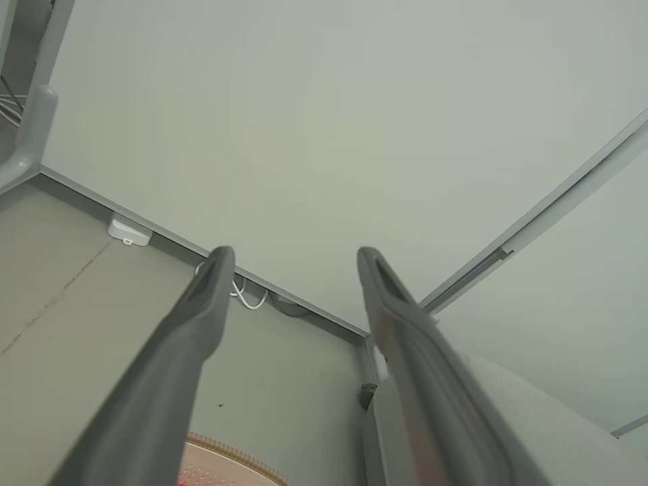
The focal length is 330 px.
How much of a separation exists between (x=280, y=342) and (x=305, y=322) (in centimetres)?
13.1

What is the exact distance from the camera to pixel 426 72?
0.600 meters

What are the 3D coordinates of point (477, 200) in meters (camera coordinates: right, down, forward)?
(0.345, -0.097, 0.754)

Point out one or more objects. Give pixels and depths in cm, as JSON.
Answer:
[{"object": "seat", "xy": [537, 418], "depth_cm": 57.3}]

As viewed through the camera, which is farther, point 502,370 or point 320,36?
point 502,370

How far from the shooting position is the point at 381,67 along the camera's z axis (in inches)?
23.28

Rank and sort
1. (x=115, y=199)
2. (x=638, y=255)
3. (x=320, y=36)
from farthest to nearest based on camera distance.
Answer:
(x=638, y=255) > (x=115, y=199) > (x=320, y=36)

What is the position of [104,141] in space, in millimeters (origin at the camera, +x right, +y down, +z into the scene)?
(-442, -205, 633)

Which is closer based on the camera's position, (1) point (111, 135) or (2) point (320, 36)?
(2) point (320, 36)

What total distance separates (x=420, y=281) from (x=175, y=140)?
0.673 meters

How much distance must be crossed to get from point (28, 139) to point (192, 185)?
0.328m

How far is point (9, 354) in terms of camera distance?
464 millimetres

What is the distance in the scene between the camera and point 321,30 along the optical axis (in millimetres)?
553

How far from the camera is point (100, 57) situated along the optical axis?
551mm

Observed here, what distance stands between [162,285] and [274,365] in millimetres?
319

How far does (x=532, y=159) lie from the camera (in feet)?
2.313

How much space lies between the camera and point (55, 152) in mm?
640

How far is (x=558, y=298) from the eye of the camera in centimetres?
93.2
